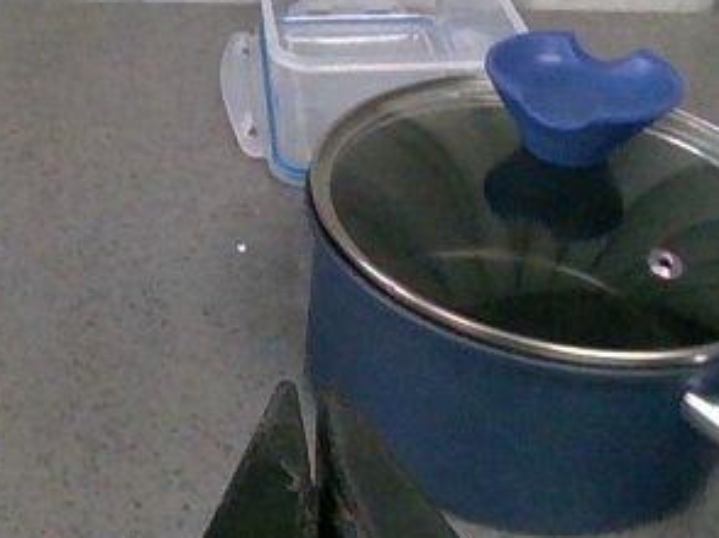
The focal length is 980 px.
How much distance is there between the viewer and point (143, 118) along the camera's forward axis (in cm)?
54.6

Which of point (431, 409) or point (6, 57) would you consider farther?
point (6, 57)

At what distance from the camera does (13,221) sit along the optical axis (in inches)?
18.02

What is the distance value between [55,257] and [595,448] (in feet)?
0.82

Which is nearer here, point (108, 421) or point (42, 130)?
point (108, 421)

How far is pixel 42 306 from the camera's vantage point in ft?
1.34

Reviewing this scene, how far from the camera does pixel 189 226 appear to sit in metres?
0.47

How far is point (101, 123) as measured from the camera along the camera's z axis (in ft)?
1.76

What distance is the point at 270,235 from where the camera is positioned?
0.47 m

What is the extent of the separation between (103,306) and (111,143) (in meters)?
0.14

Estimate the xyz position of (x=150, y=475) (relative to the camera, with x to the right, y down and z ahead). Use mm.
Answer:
(-74, 73, 345)

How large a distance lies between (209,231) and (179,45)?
0.695ft

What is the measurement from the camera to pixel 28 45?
61.1 centimetres

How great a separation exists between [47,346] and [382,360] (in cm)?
15.1

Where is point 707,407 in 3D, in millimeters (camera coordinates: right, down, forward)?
(99, 39, 303)

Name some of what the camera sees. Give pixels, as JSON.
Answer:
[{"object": "pot", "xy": [566, 302]}]

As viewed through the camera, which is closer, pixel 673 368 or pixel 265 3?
pixel 673 368

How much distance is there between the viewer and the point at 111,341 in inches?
15.65
